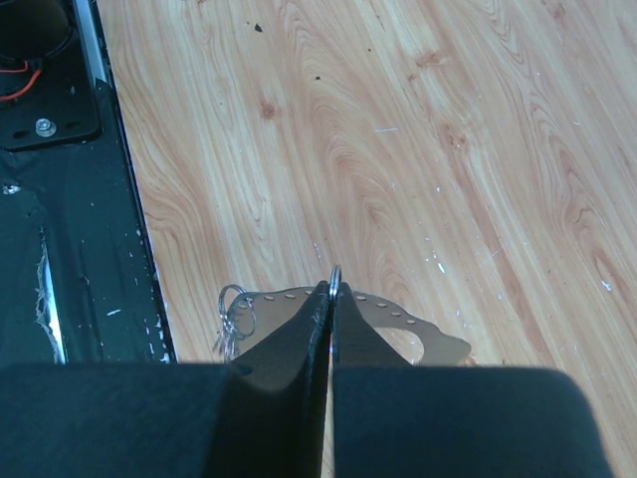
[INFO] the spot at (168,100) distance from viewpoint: 36 centimeters
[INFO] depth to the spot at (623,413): 32 centimeters
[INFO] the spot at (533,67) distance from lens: 42 centimeters
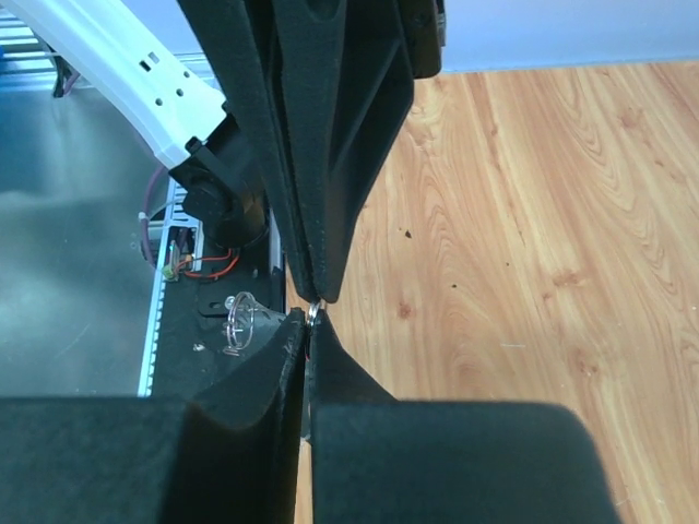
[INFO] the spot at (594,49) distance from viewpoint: 69 centimeters
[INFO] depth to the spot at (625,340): 45 centimeters
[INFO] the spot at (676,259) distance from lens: 49 centimeters
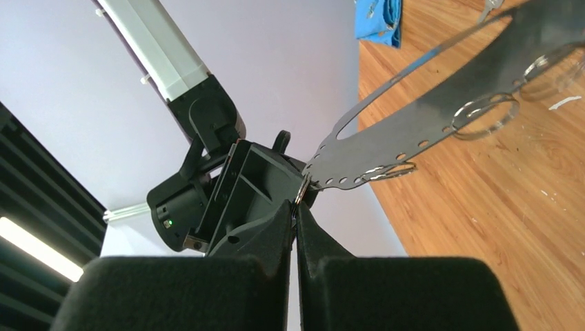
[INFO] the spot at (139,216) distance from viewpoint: 106 centimeters
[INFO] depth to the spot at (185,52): 31 centimeters
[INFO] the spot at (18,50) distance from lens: 68 centimeters
